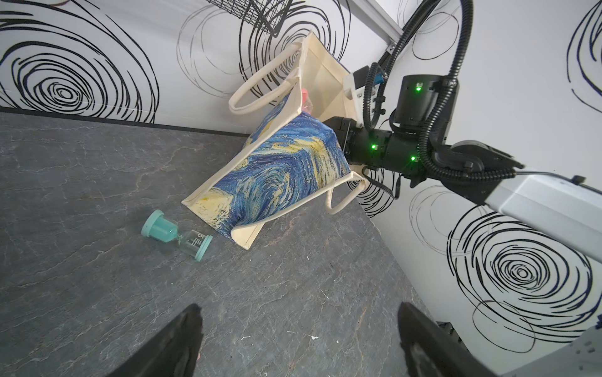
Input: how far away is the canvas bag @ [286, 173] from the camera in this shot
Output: Around 35.3 centimetres.
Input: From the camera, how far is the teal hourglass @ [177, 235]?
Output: Around 37.2 centimetres.
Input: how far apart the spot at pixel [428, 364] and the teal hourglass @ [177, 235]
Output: Around 39.6 centimetres.
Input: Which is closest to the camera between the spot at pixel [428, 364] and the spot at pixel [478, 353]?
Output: The spot at pixel [428, 364].
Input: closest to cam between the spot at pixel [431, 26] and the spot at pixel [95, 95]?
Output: The spot at pixel [95, 95].
